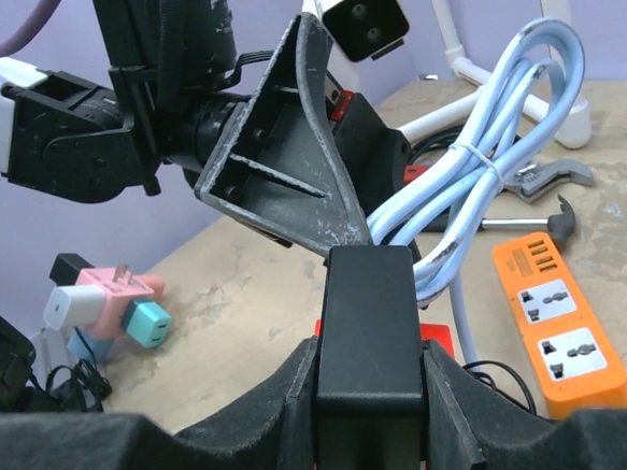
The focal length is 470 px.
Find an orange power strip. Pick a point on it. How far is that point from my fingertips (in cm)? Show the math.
Where the fingertips would meet: at (371, 347), depth ≈ 14.8 cm
Orange power strip: at (579, 368), depth ≈ 27.2 cm
Forward = object depth − fingertip depth = 27.2 − 14.8 = 12.4 cm
Right of the fingertips ≈ 12.0 cm
Down from the fingertips ≈ 3.4 cm
Distance = √(forward² + right² + down²) = √(12.4² + 12.0² + 3.4²) = 17.6 cm
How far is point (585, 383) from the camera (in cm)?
26.4
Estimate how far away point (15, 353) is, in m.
0.402
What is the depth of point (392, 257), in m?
0.156
